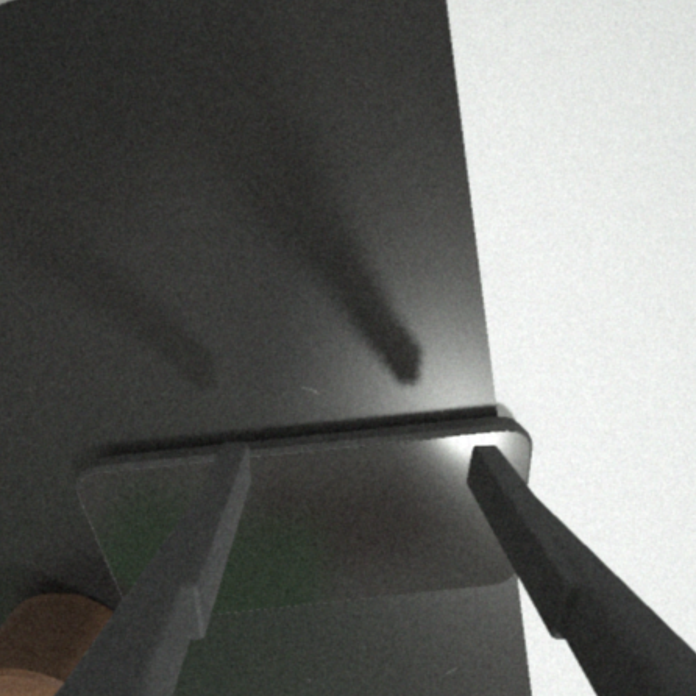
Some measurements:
| camera range to the cylinder at (x=25, y=665) (millimeters) | 118 |
| greater camera distance (the point at (x=617, y=406), the point at (x=91, y=106)) | point at (x=617, y=406) |
| line length the cylinder at (x=25, y=665) to the phone at (x=319, y=514) (millimeters) | 115 |
| measured depth of the phone at (x=319, y=514) (millimeters) | 128 |
